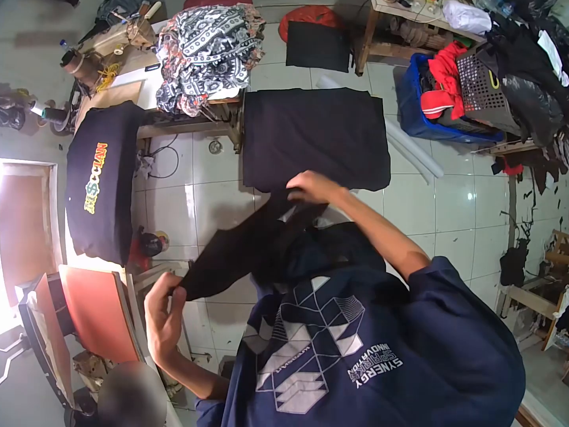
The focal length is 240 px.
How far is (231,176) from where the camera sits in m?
1.488

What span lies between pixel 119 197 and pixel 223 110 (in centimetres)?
65.2

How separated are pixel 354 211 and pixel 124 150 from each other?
2.571 ft

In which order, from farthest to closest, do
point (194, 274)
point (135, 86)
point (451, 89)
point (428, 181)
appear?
point (428, 181)
point (451, 89)
point (135, 86)
point (194, 274)

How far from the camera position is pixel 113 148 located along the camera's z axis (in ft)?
2.326

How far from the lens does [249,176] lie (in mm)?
957

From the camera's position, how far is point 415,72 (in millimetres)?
1039

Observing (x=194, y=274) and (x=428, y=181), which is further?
(x=428, y=181)

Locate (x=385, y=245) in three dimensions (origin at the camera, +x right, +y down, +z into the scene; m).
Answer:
(0.196, 0.061, 0.441)

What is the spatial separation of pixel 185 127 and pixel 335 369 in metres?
1.333

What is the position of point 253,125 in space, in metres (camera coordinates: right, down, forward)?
(-0.126, -0.356, 0.930)

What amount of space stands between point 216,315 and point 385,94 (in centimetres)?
194.6

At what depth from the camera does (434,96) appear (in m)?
0.955

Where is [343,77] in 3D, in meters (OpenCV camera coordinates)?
(0.385, -0.890, 1.374)

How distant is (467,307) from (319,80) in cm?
152.1

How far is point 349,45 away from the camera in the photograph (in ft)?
4.516

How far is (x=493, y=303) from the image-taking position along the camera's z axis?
1.527 meters

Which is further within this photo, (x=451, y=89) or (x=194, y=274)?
(x=451, y=89)

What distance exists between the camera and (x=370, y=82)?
4.648 ft

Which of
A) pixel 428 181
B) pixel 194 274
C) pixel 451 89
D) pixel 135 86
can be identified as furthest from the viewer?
pixel 428 181

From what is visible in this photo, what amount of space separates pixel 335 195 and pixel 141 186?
1.522 m

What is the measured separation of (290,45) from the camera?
4.623 feet
